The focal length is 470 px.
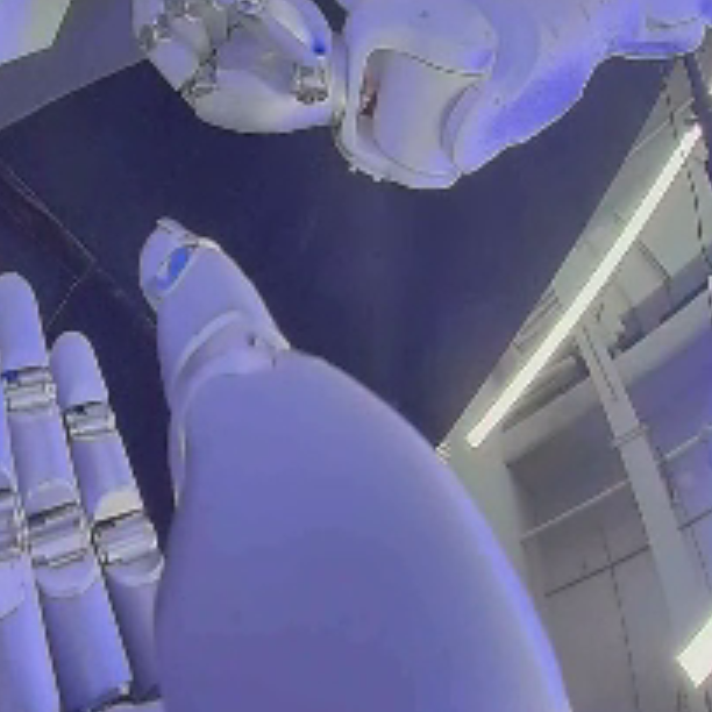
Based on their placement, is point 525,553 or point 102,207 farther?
point 525,553

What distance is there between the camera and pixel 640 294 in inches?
126.20

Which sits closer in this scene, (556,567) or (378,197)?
(378,197)

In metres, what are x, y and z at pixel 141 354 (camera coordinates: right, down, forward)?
(-0.417, -0.007, 0.857)

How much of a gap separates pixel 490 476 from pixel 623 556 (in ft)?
3.085

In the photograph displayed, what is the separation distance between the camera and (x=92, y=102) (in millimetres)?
799

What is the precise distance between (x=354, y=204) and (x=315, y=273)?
16.5 cm

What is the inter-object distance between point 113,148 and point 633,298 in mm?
3433

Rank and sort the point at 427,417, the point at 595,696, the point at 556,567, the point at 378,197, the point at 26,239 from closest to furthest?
the point at 26,239 < the point at 378,197 < the point at 427,417 < the point at 595,696 < the point at 556,567

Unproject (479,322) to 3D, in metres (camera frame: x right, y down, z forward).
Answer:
(0.363, -0.079, 1.385)

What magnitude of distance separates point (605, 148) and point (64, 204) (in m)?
1.486

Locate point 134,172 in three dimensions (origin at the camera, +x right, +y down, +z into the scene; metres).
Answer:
(-0.446, -0.319, 0.885)

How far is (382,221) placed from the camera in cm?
117.4

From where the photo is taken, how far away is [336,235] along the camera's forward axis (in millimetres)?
1141

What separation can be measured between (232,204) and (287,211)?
0.135 metres

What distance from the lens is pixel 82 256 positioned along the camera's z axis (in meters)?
0.827

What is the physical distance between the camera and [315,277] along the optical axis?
114.0 centimetres

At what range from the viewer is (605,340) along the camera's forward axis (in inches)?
127.52

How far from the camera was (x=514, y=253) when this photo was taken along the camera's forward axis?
134.9 centimetres

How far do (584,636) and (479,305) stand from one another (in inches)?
80.92

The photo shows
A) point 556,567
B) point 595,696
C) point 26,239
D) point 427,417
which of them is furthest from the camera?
point 556,567

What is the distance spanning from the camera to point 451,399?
144.5 cm

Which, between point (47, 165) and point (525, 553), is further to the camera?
point (525, 553)
